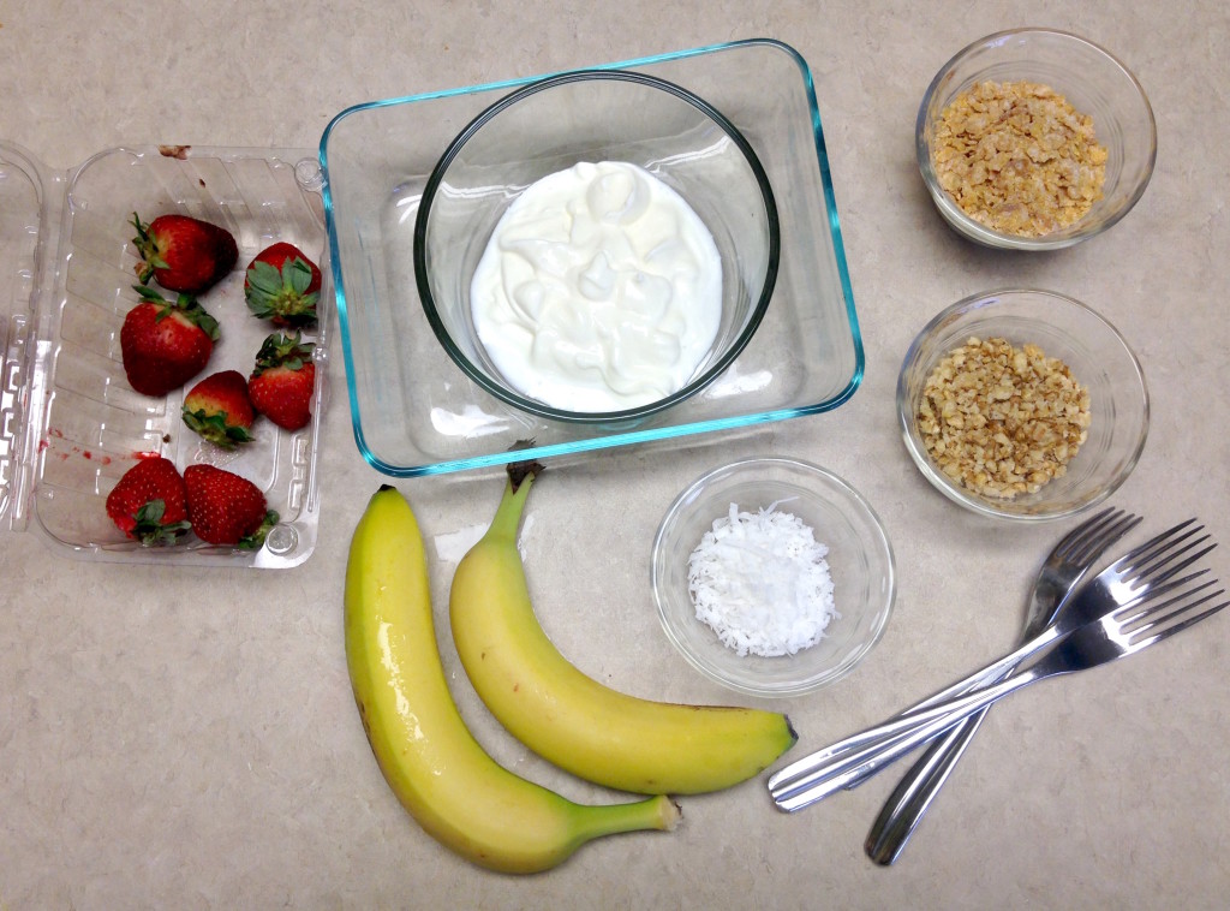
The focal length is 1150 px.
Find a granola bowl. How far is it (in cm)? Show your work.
Location: (1022, 404)
Edges: (900, 374), (1145, 436)
Apparent size = sqrt((1145 - 900)^2 + (436 - 374)^2) = 253 px
Actual size: about 9.8 cm
Depth = focal length * actual size / apparent size = 1150 * 9.8 / 253 = 44.5 cm
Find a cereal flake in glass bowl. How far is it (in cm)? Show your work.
Location: (1033, 140)
Edges: (915, 144), (1157, 137)
Apparent size = sqrt((1157 - 915)^2 + (144 - 137)^2) = 242 px
Actual size: about 9.5 cm
Depth = focal length * actual size / apparent size = 1150 * 9.5 / 242 = 45.1 cm
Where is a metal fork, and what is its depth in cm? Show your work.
Location: (1064, 656)
Edges: (776, 801), (1216, 546)
Apparent size = sqrt((1216 - 776)^2 + (801 - 546)^2) = 509 px
Actual size: about 19.6 cm
Depth = focal length * actual size / apparent size = 1150 * 19.6 / 509 = 44.3 cm
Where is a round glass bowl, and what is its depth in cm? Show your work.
Location: (569, 142)
Edges: (415, 225), (771, 191)
Apparent size = sqrt((771 - 415)^2 + (225 - 191)^2) = 358 px
Actual size: about 13.7 cm
Depth = focal length * actual size / apparent size = 1150 * 13.7 / 358 = 44.0 cm
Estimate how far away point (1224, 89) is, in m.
0.477
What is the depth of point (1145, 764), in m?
0.452
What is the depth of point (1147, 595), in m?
0.449
